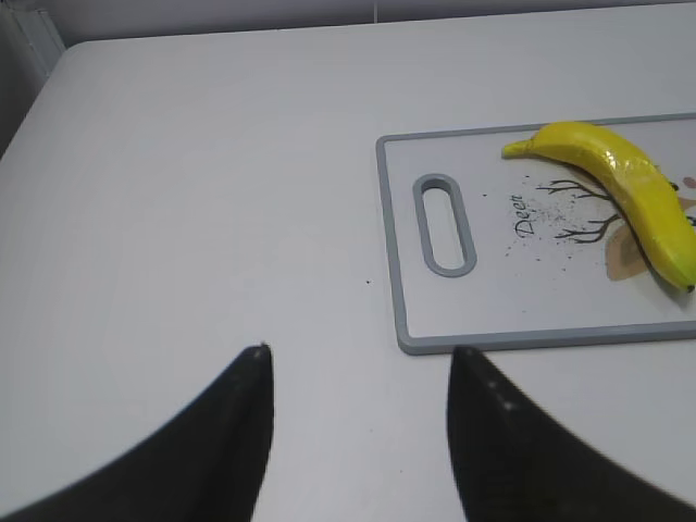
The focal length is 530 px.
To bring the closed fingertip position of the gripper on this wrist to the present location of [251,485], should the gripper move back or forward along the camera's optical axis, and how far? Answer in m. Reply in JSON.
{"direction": "back", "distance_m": 0.018}

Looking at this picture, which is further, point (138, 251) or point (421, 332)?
point (138, 251)

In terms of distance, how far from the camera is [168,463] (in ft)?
0.240

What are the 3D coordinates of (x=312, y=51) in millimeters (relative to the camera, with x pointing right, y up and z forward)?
(-45, 225, 624)

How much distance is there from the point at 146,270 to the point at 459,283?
0.248 meters

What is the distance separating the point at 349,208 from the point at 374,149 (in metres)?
0.080

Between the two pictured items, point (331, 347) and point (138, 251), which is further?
point (138, 251)

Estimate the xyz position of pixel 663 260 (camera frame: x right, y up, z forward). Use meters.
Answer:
(0.219, -0.011, 0.377)

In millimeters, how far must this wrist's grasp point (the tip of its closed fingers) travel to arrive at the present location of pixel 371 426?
237

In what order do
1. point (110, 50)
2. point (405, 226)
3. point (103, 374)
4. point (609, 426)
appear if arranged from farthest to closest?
point (110, 50) > point (405, 226) > point (103, 374) > point (609, 426)

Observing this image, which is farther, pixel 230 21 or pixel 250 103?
pixel 230 21

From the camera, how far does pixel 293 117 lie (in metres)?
0.547

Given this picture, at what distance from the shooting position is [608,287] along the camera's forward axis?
39.2 cm

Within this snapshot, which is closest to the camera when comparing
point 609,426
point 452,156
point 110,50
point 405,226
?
point 609,426

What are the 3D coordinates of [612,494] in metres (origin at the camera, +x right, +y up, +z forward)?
(0.032, -0.031, 0.067)

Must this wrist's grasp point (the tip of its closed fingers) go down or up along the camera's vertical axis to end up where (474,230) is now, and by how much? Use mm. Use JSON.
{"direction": "up", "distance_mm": 45}

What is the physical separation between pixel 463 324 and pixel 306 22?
0.464 metres

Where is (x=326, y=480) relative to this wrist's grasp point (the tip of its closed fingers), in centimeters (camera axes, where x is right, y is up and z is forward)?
(-1.7, -10.9, 20.3)

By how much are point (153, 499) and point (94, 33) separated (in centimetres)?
73.7

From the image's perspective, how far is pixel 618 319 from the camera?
1.229ft

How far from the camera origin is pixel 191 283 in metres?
0.421

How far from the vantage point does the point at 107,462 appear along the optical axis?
33.6 centimetres

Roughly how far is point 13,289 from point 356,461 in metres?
0.303

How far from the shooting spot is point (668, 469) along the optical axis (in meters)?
0.317

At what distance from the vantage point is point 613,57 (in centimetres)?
58.3

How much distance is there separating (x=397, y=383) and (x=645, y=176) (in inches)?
9.95

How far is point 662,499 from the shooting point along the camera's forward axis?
6.6 centimetres
